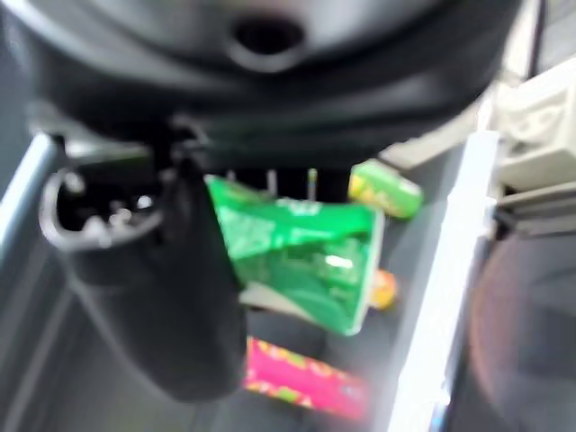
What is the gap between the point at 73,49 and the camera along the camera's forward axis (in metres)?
0.039

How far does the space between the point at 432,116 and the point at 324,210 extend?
3.9cm

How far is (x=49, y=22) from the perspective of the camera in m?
0.036

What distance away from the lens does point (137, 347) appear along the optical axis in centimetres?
6.7

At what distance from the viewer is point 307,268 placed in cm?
8.0

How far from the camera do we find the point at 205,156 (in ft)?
0.212

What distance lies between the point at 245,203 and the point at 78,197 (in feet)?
0.144

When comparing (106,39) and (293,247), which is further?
(293,247)

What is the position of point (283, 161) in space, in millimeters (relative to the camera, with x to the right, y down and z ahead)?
(-1, -16, 68)

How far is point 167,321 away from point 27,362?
400mm

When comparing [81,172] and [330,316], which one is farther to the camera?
[330,316]

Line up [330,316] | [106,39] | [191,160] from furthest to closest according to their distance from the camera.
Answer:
[330,316] → [191,160] → [106,39]

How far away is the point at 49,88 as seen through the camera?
44 millimetres

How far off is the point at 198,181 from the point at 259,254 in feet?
0.095

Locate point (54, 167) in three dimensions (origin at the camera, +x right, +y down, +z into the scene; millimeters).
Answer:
(-230, -55, 272)

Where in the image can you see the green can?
[306, 256]

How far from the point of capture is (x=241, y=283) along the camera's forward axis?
8.3 cm

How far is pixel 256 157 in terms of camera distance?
2.63 inches
